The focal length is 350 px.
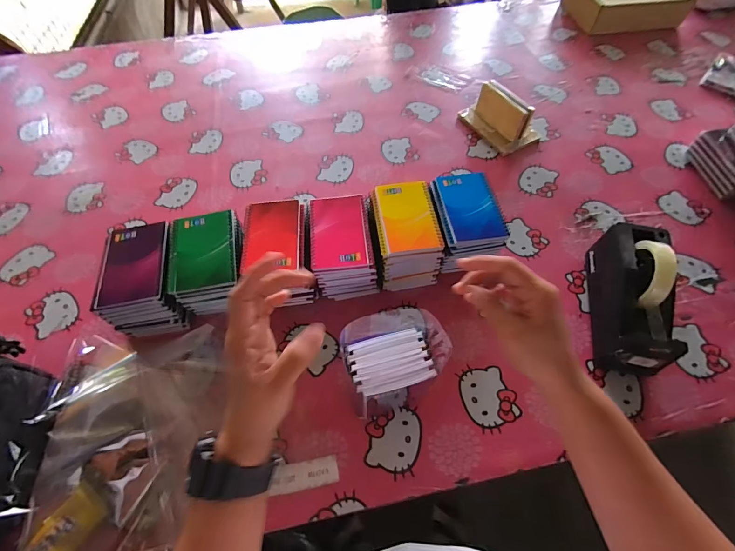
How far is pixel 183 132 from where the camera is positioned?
2.592 ft

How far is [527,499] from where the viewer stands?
833mm

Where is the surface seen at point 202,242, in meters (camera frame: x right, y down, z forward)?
(-0.243, -0.048, 0.514)

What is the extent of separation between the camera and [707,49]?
0.942 metres

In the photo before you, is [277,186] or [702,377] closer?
[702,377]

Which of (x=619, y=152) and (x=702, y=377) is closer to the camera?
(x=702, y=377)

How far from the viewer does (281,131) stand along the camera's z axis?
2.571ft

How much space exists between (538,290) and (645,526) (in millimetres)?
186

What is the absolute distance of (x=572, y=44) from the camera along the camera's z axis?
37.46 inches

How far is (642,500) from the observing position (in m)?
0.256

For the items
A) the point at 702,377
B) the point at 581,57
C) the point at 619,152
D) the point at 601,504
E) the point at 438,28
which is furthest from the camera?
the point at 438,28

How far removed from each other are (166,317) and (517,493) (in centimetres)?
87.5

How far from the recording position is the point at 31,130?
0.802m

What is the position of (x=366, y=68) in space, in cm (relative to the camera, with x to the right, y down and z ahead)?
(-0.3, -54.1, 91.2)

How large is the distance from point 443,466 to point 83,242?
70.6 cm

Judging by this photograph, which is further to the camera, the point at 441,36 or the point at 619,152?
the point at 441,36

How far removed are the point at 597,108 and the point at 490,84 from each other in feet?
0.932

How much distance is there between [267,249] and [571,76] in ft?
2.893

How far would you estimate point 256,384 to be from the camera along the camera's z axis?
0.246 meters

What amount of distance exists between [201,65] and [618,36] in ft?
3.805

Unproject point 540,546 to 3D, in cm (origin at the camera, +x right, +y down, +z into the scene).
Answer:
(39.2, 61.5, 79.3)

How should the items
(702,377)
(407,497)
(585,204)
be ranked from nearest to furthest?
(407,497) → (702,377) → (585,204)

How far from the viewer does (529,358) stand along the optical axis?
0.284 meters
